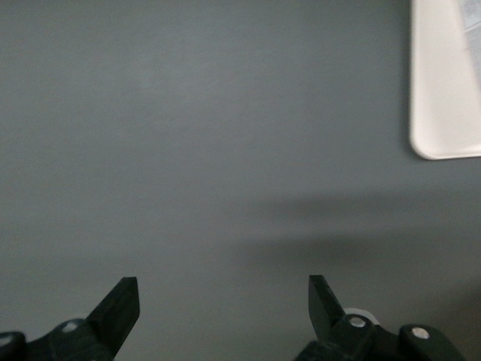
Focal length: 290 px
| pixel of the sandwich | Not in the image. |
